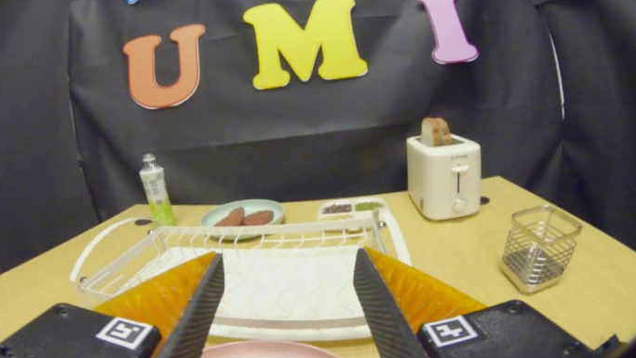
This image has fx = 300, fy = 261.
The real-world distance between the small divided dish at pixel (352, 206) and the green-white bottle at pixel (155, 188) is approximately forty-seven centimetres.
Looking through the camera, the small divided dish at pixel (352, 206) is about seventy-three centimetres away.
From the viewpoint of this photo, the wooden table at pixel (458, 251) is forty-five centimetres away.
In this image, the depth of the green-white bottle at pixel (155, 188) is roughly sixty-three centimetres.
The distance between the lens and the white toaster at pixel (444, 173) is fifty-five centimetres.
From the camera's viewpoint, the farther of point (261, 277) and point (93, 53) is point (93, 53).
